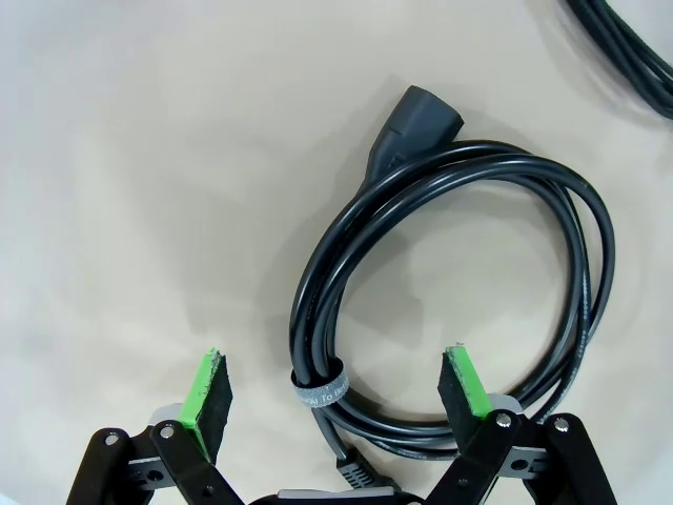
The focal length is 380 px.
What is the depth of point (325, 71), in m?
0.125
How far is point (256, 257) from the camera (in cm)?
14.6
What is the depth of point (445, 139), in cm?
12.1
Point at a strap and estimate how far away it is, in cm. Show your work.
Position in the image: (320, 391)
Endpoints: (297, 393), (347, 378)
Size in the image = sqrt((347 - 297)**2 + (393 - 378)**2) = 52 px
Actual size ~ 2.1 cm
Depth = focal length * actual size / size in the image = 380 * 2.1 / 52 = 15.3 cm
